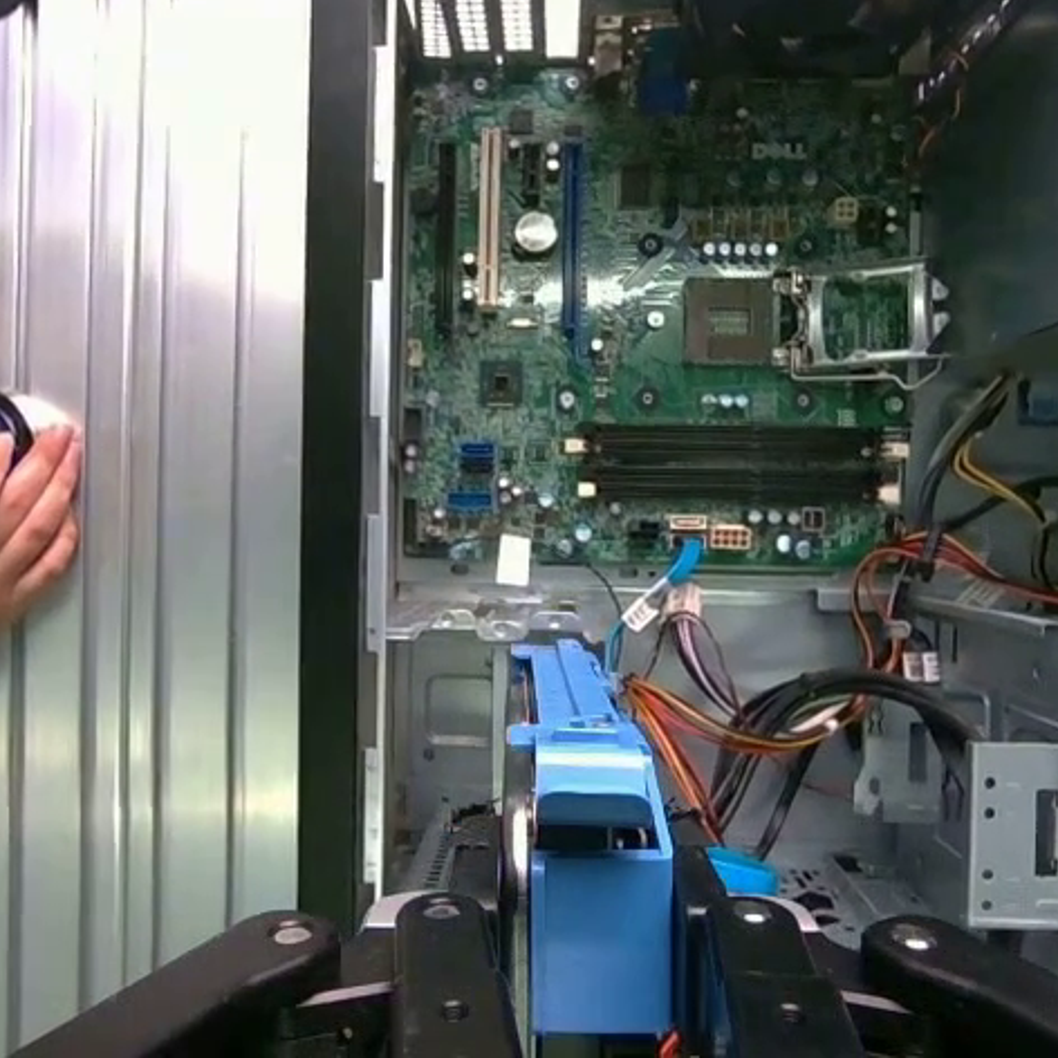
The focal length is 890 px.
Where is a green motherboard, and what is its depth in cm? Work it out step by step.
Pixel: (624, 240)
Edge pixels: (648, 562), (665, 76)
Apparent size = sqrt((665 - 648)^2 + (562 - 76)^2) = 486 px
Real size: about 23.3 cm
Depth = focal length * real size / apparent size = 890 * 23.3 / 486 = 42.7 cm
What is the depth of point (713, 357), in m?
0.43
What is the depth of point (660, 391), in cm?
43.0
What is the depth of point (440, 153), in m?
0.43
